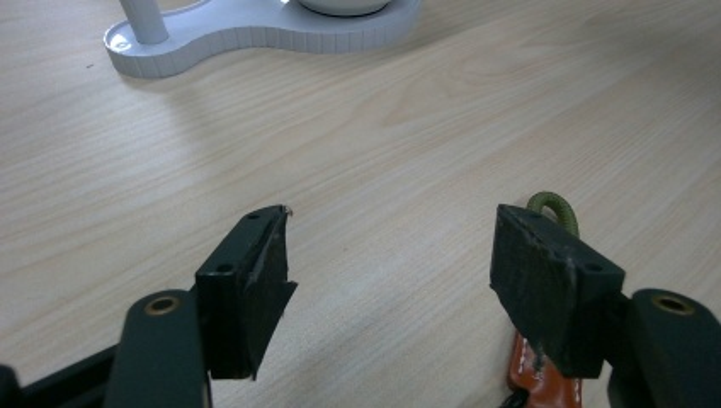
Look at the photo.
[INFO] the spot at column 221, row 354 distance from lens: 0.069 m
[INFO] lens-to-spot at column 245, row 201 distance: 0.180 m
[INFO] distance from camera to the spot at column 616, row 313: 0.066 m
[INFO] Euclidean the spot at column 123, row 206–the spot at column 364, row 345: 0.129 m
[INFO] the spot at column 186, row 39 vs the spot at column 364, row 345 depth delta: 0.101 m
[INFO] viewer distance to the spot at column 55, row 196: 0.174 m
